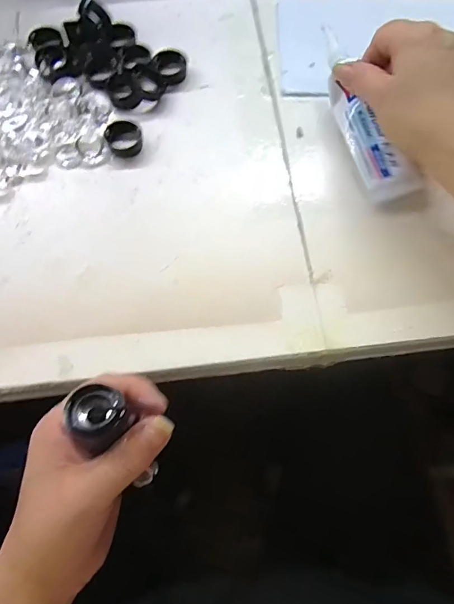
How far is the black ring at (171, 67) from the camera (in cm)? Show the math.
Opposite edges: (170, 48), (170, 86)
True size ≈ 3.1 cm
Size in the image = 86 - 48 = 38 px
Focal length ≈ 420 px
Distance from the camera = focal length × true size / size in the image = 420 × 3.1 / 38 = 34.3 cm
